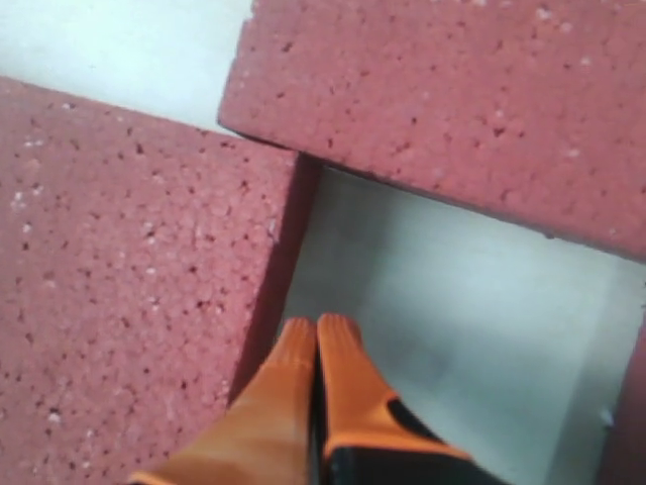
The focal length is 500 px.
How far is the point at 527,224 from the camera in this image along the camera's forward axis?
0.378ft

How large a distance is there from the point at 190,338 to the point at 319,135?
0.056 m

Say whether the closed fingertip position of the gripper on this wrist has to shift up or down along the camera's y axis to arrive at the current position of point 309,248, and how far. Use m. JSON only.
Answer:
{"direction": "up", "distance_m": 0.024}

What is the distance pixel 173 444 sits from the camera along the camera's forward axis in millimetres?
118

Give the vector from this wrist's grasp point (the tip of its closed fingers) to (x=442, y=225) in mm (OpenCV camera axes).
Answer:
(38, -31, 35)

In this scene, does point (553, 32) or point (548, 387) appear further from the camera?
point (548, 387)

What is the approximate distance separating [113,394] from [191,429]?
0.020 m

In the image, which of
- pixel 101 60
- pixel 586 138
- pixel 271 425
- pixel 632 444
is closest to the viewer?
pixel 271 425

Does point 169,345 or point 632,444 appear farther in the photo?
point 632,444

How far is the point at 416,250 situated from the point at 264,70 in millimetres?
74

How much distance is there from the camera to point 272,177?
11.3 centimetres

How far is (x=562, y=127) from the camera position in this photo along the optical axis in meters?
0.106

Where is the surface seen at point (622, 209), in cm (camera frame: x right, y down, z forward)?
(6.3, -0.3, 10.5)

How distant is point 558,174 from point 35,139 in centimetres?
11.9

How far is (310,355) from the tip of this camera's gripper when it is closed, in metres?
0.026

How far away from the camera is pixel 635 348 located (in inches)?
5.86

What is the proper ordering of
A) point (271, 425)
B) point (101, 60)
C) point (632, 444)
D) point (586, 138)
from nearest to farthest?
point (271, 425) → point (586, 138) → point (632, 444) → point (101, 60)

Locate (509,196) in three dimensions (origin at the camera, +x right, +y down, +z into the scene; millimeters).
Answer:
(41, -6, 108)

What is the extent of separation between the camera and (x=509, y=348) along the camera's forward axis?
0.154 metres

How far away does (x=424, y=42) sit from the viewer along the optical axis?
0.109 metres

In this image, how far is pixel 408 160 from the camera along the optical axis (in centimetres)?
11.0

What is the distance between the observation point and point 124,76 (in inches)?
6.50

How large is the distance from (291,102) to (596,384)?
12.4 cm

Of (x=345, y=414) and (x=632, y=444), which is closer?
(x=345, y=414)

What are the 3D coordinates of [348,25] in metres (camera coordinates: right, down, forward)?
(0.006, -0.044, 0.111)

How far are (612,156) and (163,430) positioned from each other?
0.117 meters

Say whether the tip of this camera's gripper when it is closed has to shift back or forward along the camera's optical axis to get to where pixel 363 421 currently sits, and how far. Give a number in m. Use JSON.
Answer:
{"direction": "back", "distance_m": 0.046}
